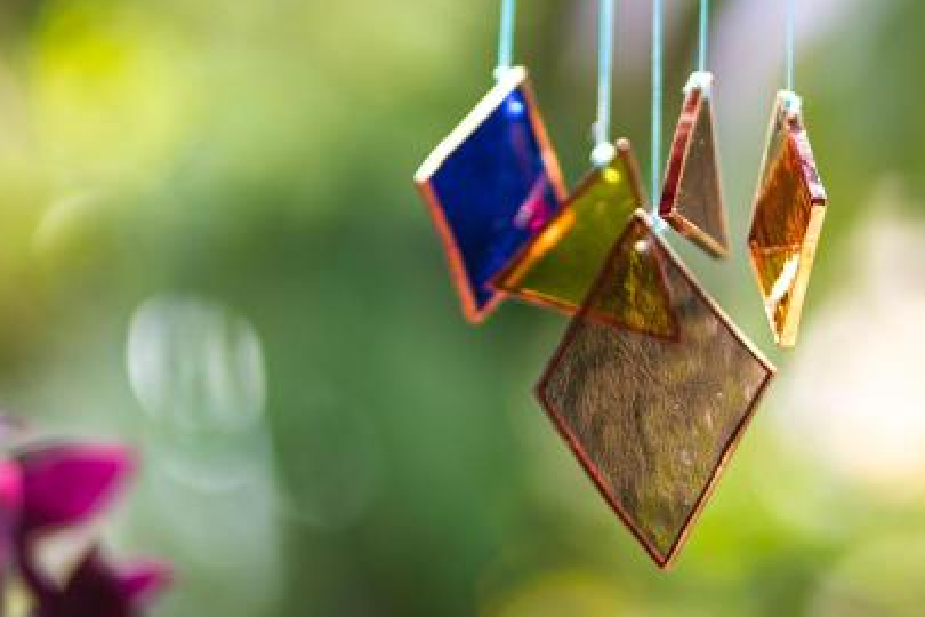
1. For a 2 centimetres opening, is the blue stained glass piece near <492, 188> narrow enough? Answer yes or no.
no
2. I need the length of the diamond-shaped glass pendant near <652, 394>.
It comes to about 8 centimetres.
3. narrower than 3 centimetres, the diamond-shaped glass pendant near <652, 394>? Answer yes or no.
no
